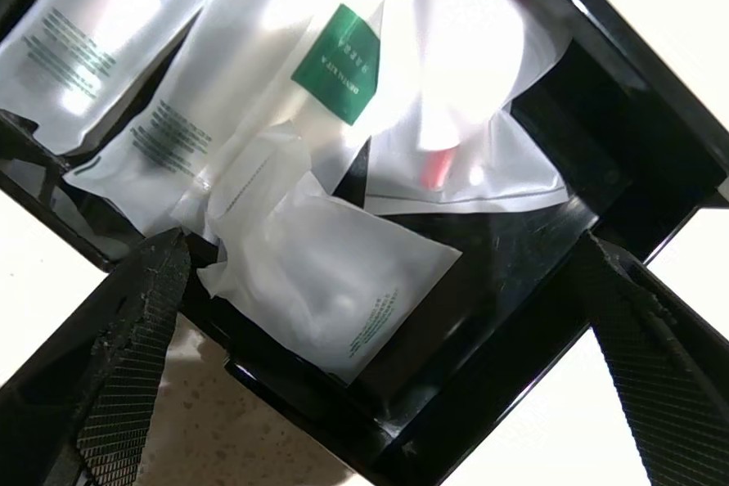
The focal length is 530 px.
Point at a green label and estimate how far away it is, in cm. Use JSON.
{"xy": [339, 62], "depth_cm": 17.3}
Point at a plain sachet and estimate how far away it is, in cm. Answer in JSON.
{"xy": [321, 287], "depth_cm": 17.7}
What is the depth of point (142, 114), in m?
0.170
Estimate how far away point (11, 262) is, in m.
0.199
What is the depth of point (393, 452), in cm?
19.8
